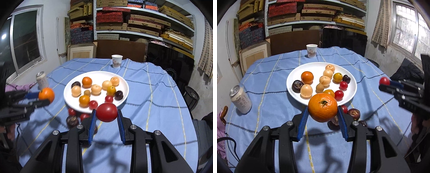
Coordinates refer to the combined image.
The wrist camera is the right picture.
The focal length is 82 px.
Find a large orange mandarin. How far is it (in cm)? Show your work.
Pixel: (323, 107)
Opposite edges: (310, 115), (335, 99)
Size in the image = sqrt((335 - 310)^2 + (115 - 99)^2) = 30 px
Physical size: about 4.1 cm
Distance from the camera = focal length * physical size / size in the image = 82 * 4.1 / 30 = 11.2 cm
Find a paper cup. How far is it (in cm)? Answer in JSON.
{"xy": [311, 51], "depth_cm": 47.7}
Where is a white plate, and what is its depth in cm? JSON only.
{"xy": [294, 75], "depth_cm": 31.1}
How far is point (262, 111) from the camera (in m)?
0.21
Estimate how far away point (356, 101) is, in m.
0.27
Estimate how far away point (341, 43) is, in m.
1.26
